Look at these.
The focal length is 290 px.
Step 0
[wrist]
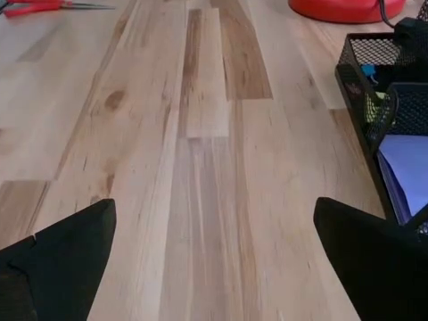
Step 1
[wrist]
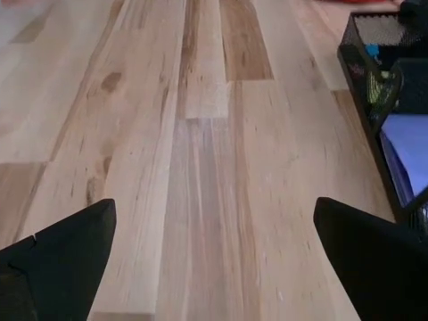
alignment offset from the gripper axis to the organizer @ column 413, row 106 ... 14 cm right and 2 cm up.
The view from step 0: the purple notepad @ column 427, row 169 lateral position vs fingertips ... 14 cm right.
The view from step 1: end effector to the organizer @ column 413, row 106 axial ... 10 cm.
